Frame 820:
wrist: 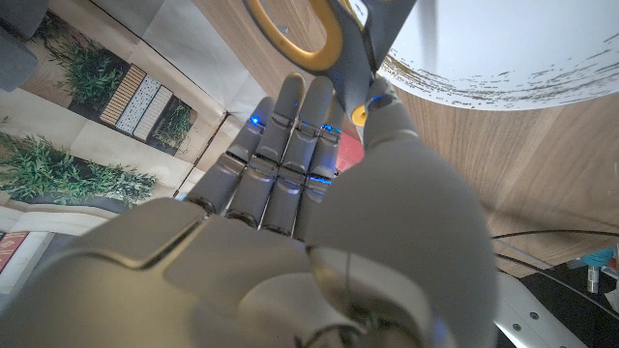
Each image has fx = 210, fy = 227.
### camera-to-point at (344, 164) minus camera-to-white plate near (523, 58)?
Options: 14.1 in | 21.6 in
14.1 in

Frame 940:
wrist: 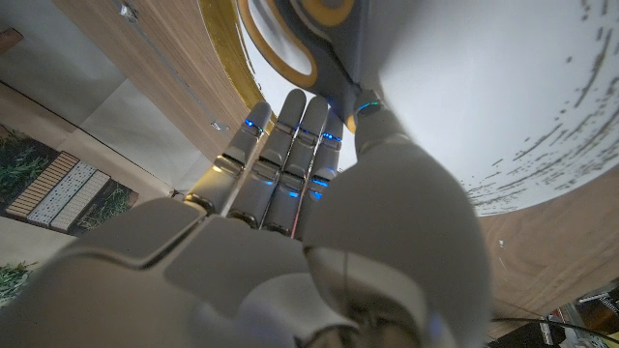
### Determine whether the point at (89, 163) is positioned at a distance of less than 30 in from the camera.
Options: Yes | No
Yes

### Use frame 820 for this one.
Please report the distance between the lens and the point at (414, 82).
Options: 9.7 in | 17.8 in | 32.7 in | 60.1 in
9.7 in

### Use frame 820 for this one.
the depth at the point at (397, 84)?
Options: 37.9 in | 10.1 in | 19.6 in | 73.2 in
10.1 in

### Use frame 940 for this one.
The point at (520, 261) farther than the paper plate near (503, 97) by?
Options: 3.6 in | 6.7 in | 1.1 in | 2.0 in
3.6 in

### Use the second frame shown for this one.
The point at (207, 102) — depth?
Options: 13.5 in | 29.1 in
13.5 in

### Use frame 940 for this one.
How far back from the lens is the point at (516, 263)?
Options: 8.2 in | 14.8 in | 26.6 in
8.2 in

